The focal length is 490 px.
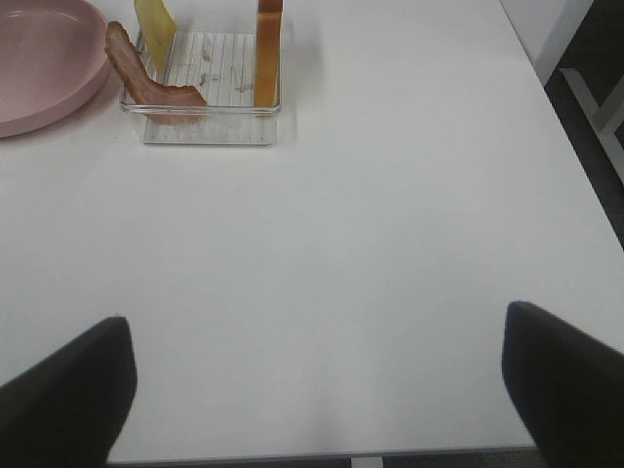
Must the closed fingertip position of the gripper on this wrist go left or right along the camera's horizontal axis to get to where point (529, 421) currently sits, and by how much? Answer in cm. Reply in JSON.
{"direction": "right", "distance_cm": 4.8}

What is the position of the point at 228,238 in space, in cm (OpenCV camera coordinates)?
(-6.7, 1.7, 38.9)

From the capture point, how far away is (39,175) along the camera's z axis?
41.3cm

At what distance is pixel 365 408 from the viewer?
12.64 inches

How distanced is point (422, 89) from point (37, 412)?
1.601 feet

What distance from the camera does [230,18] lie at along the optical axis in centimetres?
56.0

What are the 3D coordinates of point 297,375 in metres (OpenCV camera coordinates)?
(-0.010, 0.108, 0.330)

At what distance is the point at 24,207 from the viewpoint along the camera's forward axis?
1.291ft

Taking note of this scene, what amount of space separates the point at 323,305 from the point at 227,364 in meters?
0.08

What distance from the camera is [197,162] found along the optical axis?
43.3 centimetres

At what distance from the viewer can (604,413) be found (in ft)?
0.28

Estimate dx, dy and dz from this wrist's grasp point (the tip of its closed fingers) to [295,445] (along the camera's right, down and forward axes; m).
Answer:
(-0.010, 0.111, 0.185)

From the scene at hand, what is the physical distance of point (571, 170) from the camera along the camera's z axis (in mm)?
458

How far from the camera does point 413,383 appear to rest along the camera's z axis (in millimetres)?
332

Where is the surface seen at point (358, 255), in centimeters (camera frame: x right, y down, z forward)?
(3.7, 3.1, 38.8)

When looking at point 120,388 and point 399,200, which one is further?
point 399,200

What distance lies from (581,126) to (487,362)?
1513 mm

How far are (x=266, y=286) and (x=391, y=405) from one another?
0.396ft

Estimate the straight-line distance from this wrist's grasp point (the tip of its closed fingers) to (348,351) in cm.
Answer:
23.2

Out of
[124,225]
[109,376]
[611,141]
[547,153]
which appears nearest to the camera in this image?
[109,376]

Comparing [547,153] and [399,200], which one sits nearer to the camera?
[399,200]

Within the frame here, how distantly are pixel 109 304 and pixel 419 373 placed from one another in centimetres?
22.3

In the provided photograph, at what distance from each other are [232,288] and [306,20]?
0.35 metres

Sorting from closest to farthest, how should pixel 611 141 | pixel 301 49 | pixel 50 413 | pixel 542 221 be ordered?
1. pixel 50 413
2. pixel 542 221
3. pixel 301 49
4. pixel 611 141

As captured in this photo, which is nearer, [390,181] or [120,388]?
[120,388]

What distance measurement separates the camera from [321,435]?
31.0 centimetres

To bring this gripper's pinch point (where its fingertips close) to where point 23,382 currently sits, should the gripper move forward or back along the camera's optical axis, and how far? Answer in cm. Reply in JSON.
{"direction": "back", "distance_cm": 3.4}
